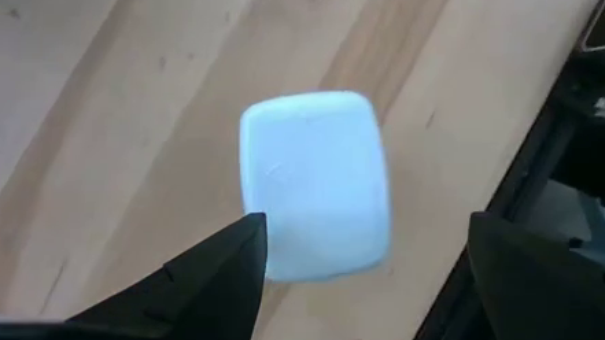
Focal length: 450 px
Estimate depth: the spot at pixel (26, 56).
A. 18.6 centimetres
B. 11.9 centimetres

A

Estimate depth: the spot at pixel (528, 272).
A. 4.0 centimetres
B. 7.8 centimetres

B

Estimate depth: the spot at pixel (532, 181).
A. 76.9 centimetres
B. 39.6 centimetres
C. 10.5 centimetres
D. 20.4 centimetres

D

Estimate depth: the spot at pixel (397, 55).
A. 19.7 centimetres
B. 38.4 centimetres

A

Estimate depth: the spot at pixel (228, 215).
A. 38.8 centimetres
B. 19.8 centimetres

B

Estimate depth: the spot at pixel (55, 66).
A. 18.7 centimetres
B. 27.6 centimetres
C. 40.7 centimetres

A

